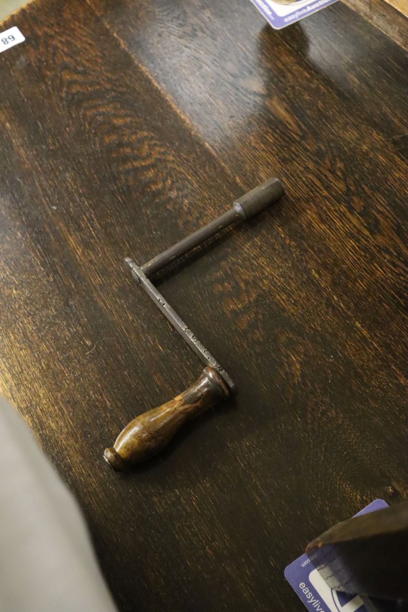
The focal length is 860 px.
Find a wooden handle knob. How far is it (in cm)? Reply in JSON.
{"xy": [165, 422], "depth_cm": 45.9}
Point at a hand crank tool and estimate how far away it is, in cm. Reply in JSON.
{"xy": [213, 374], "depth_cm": 46.9}
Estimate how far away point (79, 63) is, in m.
0.603
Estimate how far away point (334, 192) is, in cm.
53.5
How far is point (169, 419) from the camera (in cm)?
46.0
